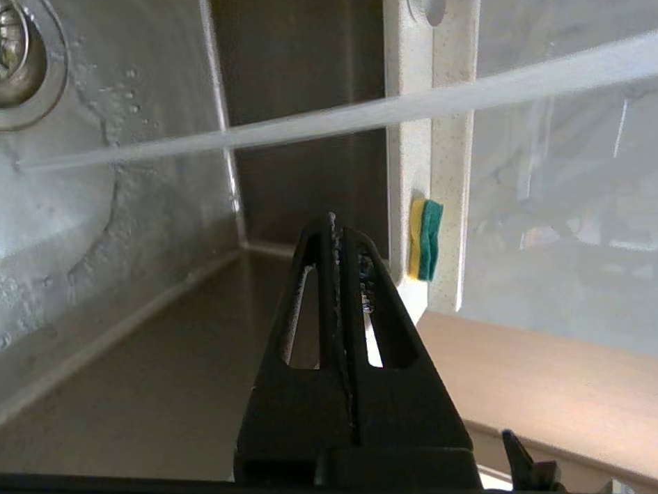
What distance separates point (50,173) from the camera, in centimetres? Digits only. 38.3
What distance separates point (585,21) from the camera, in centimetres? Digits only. 47.1
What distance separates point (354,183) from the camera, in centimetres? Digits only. 50.1
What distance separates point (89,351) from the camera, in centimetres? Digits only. 42.1
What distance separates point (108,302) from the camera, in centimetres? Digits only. 44.4
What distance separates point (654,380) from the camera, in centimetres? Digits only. 61.1
